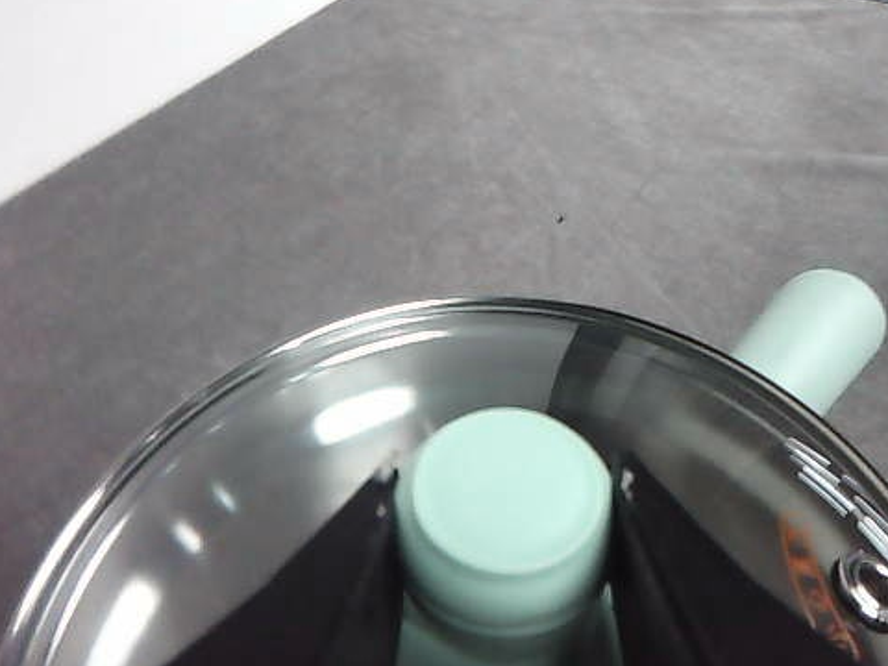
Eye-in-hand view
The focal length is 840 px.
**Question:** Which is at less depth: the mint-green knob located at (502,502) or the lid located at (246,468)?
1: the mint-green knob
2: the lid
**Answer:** 1

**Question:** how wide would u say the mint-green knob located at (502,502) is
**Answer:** 2.7 centimetres

